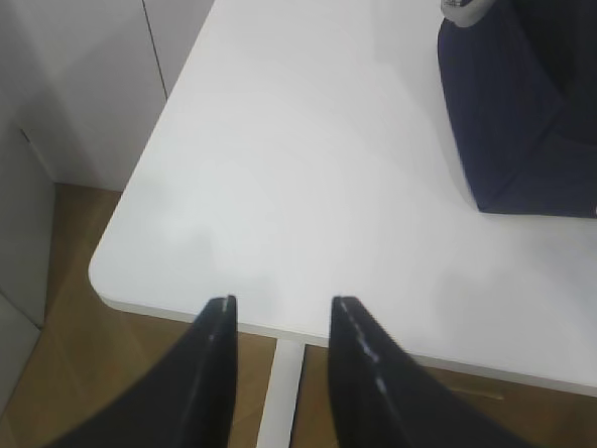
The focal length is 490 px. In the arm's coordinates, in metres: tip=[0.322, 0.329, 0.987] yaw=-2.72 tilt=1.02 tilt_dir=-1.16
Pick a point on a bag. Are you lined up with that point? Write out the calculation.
Bag: at (522, 107)
Where the gripper would land, going straight down: below the picture
Error right in the picture ≈ 0.154 m
Error up in the picture ≈ 0.195 m
Picture right, in the arm's axes = (cos(yaw), sin(yaw)) = (cos(-2.72), sin(-2.72)) = (-0.912, -0.409)
Picture up, in the arm's axes = (-sin(yaw), cos(yaw)) = (0.409, -0.912)
Move = error right · picture right + error up · picture up = 0.154 · (-0.912, -0.409) + 0.195 · (0.409, -0.912) = (-0.061, -0.241) m
Target = tip + move = (0.322, 0.329) + (-0.061, -0.241) = (0.261, 0.088) m
Length of the move = √((-0.061)² + (-0.241)²) = 0.249 m
Lined up (within 0.02 m)? 0.249 ≥ 0.02, so no
